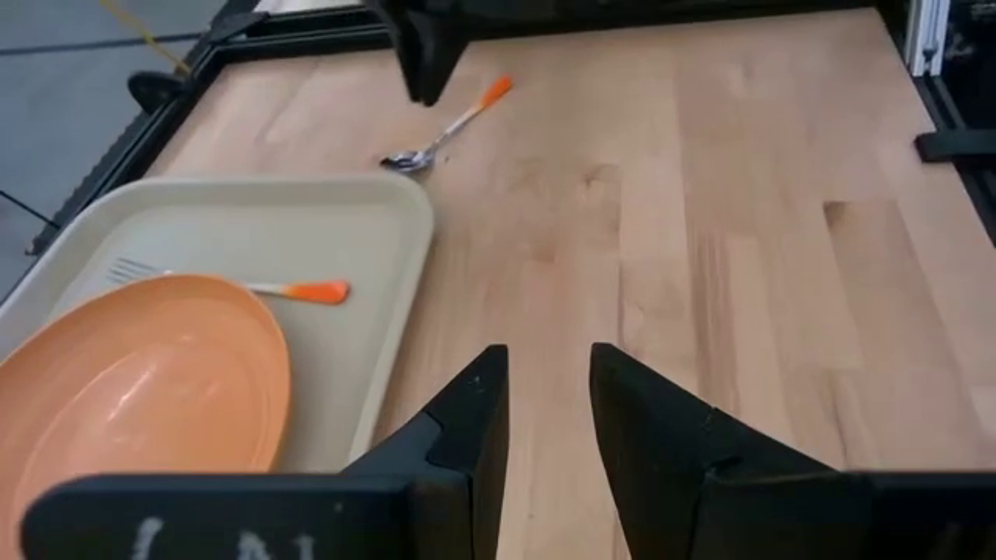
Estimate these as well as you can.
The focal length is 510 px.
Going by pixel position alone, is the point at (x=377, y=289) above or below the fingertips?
above
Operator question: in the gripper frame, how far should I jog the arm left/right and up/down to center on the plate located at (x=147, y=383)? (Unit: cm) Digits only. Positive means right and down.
[-27, 14]
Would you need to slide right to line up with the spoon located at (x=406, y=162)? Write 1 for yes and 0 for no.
0
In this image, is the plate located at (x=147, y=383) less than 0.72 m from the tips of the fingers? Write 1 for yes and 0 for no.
1
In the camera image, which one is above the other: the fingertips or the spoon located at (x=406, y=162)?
the spoon located at (x=406, y=162)
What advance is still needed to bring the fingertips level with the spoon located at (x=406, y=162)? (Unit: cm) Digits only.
37
